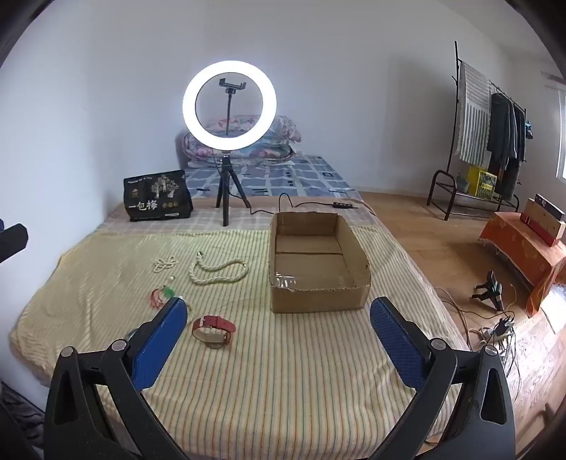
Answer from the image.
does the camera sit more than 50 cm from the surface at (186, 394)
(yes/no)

no

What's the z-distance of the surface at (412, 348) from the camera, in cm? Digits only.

6.3

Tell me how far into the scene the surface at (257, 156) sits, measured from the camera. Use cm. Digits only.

129.3

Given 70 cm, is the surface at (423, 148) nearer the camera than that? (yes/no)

no

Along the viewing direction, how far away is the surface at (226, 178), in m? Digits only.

0.604

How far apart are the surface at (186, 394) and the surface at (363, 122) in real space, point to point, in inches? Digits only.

78.9

